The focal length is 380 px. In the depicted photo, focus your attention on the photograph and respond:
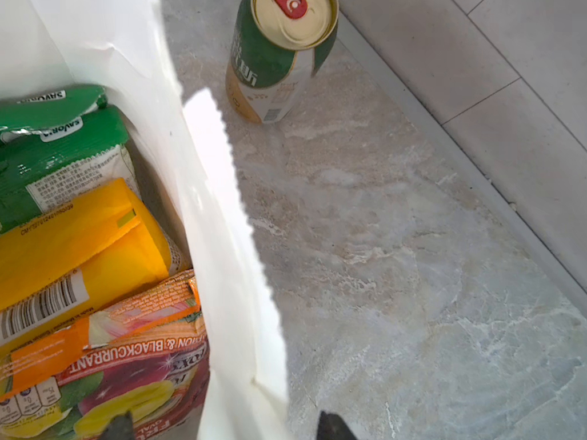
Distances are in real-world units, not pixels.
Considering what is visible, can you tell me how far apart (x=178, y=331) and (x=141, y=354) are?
2.0 cm

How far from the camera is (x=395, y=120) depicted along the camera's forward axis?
1.228 feet

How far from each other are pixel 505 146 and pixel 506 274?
10.6 cm

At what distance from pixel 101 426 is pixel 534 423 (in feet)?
1.20

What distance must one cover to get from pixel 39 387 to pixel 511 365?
37.5 centimetres

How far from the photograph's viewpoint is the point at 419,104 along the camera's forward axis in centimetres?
39.6

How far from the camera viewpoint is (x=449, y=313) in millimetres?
368

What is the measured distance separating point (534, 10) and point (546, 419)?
312 millimetres

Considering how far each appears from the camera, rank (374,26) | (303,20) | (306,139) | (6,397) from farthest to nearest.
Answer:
(374,26) > (306,139) > (303,20) > (6,397)

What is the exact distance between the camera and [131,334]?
0.581ft

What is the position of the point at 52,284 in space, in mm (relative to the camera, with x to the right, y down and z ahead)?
(-122, 31, 176)

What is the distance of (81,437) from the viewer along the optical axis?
18.1 cm

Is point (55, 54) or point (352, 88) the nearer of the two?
point (55, 54)

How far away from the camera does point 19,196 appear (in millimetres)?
182

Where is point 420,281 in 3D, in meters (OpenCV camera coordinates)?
(0.107, 0.051, 0.365)

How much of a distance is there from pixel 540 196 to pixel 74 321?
1.278ft

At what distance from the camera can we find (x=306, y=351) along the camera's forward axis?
0.33m

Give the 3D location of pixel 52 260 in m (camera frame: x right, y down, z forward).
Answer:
(-0.125, 0.020, 0.179)

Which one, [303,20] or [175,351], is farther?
[303,20]

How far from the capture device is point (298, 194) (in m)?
0.34

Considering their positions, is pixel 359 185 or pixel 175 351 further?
pixel 359 185

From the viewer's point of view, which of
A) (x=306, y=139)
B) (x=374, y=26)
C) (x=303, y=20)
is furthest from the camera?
(x=374, y=26)

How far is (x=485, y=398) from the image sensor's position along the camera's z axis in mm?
369
